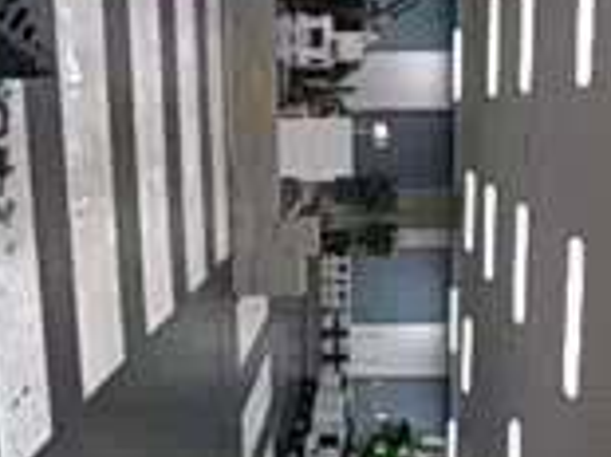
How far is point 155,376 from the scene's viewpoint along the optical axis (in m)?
4.28

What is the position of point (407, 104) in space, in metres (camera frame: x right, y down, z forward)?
(1.353, -1.607, 11.229)

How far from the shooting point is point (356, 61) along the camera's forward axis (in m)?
9.80

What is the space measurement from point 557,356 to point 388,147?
16.257 ft

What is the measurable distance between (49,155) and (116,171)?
2.422 ft

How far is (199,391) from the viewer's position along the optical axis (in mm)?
5343

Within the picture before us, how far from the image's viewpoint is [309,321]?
37.751 ft

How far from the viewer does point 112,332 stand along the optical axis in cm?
361.5

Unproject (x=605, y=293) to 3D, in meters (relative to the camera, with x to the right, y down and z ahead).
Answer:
(2.027, 0.440, 5.653)

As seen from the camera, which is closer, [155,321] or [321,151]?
[155,321]

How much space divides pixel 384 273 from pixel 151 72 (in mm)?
7435

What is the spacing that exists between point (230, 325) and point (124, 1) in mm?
3101

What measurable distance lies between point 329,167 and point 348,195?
2.39 meters

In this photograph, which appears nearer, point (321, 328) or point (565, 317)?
point (565, 317)

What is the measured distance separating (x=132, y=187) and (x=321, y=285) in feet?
25.28

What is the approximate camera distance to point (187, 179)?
5.09m

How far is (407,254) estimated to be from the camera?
11358 millimetres

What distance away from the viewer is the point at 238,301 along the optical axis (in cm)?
688.4

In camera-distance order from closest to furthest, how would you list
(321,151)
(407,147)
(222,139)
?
(222,139), (321,151), (407,147)

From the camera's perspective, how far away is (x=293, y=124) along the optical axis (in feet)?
28.39

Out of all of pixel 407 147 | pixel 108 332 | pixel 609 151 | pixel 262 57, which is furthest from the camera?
pixel 407 147

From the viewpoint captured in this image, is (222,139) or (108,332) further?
(222,139)

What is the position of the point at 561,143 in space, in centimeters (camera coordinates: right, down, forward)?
(210.7, -69.2, 696.5)
